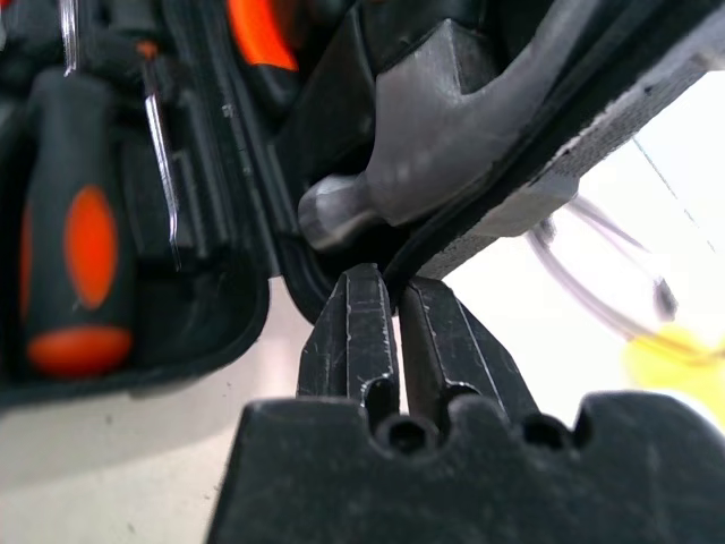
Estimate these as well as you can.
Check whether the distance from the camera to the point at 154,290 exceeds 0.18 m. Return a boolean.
false
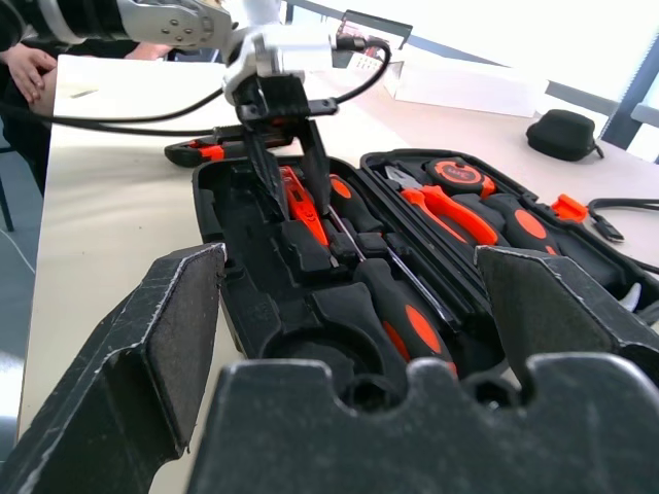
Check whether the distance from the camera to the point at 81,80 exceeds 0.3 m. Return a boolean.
true
